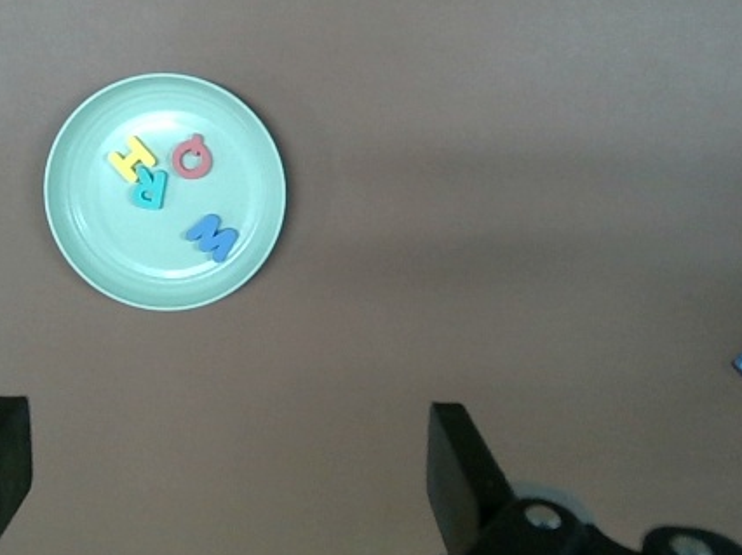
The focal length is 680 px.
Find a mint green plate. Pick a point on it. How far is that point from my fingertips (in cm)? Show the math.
Where the fingertips would meet: pixel (231, 436), depth ≈ 16.4 cm
Mint green plate: pixel (126, 247), depth ≈ 58.5 cm
Ahead = object depth - fingertip depth = 58.5 - 16.4 = 42.1 cm
Right of the fingertips ≈ -11.7 cm
Down from the fingertips ≈ -0.5 cm
Total distance = sqrt(ahead^2 + right^2 + down^2) = sqrt(42.1^2 + (-11.7)^2 + (-0.5)^2) = 43.7 cm
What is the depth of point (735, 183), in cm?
60.6
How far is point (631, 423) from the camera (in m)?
0.632
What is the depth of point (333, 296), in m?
0.605
